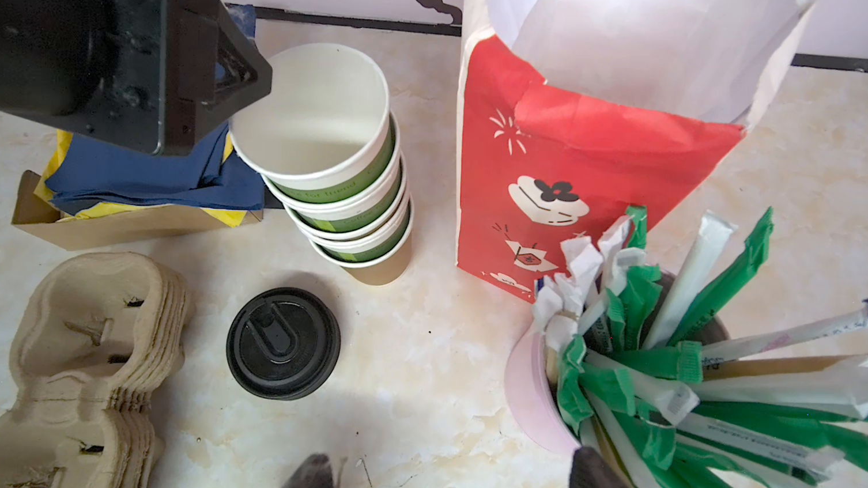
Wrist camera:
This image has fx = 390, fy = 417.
Which direction, left or right, would a camera pan that heads away from the black lid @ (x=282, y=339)?
Options: left | right
=> right
If this photo were rotated 180 degrees, would the black lid end up left of centre?
Options: yes | no
=> no
